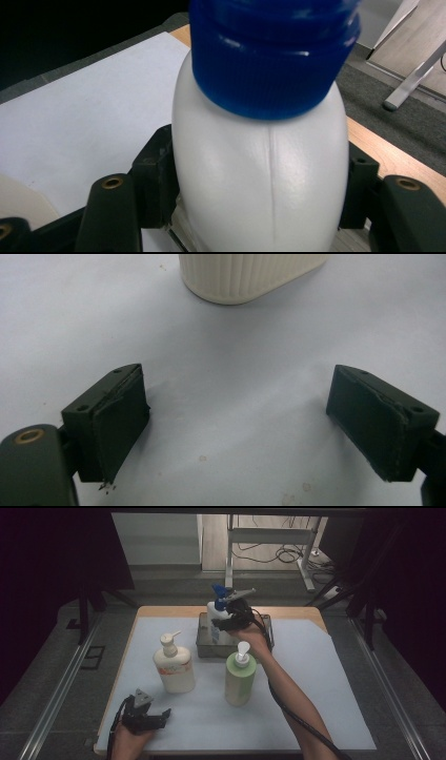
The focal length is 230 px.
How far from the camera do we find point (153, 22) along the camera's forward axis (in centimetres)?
147.5

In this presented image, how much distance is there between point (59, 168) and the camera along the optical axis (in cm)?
26.9

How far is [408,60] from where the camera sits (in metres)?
1.41

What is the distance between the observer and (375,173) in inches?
2.85

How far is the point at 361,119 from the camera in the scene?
3.752 ft

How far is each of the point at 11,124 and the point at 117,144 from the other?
152 mm

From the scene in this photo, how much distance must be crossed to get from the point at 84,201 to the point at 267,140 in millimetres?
256

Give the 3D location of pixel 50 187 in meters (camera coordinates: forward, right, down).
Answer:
(0.255, -0.194, 0.070)

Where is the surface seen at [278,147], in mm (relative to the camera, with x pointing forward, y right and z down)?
(64, 16, 6)

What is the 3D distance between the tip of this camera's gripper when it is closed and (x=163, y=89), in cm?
26.3

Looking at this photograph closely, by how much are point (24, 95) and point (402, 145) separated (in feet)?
4.40

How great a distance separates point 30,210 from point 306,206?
226 millimetres

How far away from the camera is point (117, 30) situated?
1.35 metres

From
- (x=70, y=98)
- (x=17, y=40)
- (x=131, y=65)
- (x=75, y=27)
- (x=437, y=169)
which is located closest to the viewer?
(x=70, y=98)

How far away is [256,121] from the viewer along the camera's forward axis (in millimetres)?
68

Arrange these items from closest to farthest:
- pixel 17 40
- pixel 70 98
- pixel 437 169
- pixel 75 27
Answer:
pixel 70 98
pixel 437 169
pixel 17 40
pixel 75 27

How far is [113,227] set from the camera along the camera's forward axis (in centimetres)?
5.2

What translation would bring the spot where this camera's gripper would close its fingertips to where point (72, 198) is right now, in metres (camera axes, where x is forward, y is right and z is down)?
(0.136, -0.172, 0.073)

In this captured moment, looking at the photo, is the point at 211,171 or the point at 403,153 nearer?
the point at 211,171

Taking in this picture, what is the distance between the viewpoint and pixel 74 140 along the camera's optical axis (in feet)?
0.95

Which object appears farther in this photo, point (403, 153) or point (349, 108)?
point (349, 108)

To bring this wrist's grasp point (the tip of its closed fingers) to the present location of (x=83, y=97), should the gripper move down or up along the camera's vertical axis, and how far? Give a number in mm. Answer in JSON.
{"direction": "up", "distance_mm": 49}

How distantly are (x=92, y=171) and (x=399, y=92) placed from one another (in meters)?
1.46

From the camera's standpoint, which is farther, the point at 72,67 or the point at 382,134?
the point at 72,67

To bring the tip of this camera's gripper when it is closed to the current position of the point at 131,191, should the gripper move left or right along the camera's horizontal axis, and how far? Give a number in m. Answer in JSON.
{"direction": "left", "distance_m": 0.034}

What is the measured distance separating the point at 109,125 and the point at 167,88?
98 millimetres

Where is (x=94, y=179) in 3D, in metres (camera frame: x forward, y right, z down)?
(0.261, -0.147, 0.063)
